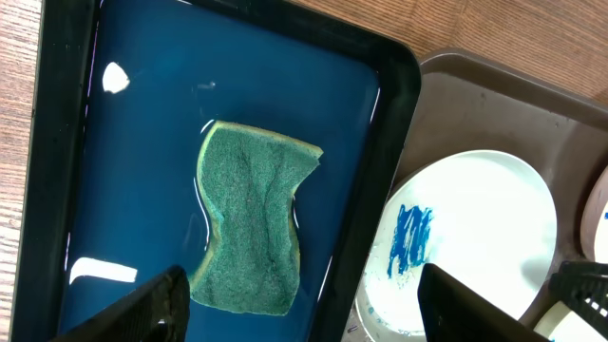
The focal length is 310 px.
<question>If I'm looking through this camera, how far away is the spot at pixel x=28, y=193?</question>
<answer>I'd say 14.9cm.</answer>
<question>Find the distance between the spot at pixel x=248, y=131 and the camera.</question>
<answer>About 17.1cm from the camera.</answer>
<question>Distance of the spot at pixel x=428, y=142 relative to the spot at pixel x=28, y=193?</question>
<answer>It's about 24.7cm.</answer>
<question>Compute the depth of the spot at pixel x=54, y=267 in camera coordinates.</question>
<answer>Estimated at 18.2cm.</answer>
